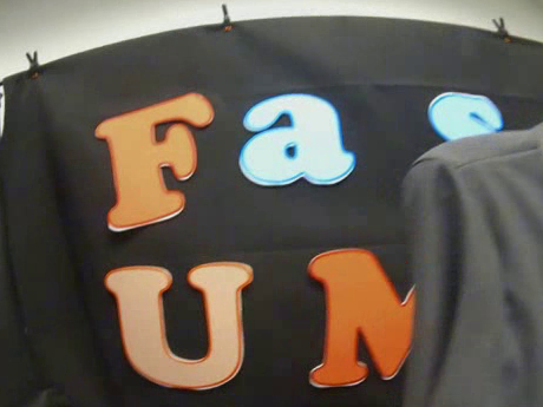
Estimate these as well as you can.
Operator: What's the camera depth reading for the spot at pixel column 157, row 210? Give it in cm.
Robot: 83.3 centimeters
Operator: Distance of the spot at pixel column 434, row 78 from the lens? Give it in cm.
Robot: 86.8 centimeters
Operator: For the log: distance between the spot at pixel column 135, row 18 and the spot at pixel column 360, row 216? Give it in cm.
Robot: 93.8 centimeters
Operator: Is the spot at pixel column 360, row 216 farther from the camera than the spot at pixel column 135, row 18, or is it the other way around?
Robot: the spot at pixel column 135, row 18
Operator: What's the distance from my viewpoint to the spot at pixel column 48, row 186? Give it in cm.
Robot: 90.4 centimeters
Operator: From the spot at pixel column 447, row 58, how far is the spot at pixel column 48, row 186? Give it in cm.
Robot: 111.7 centimeters
Operator: Camera-to-spot at pixel column 447, row 58 range? Give it in cm.
Robot: 88.1 centimeters
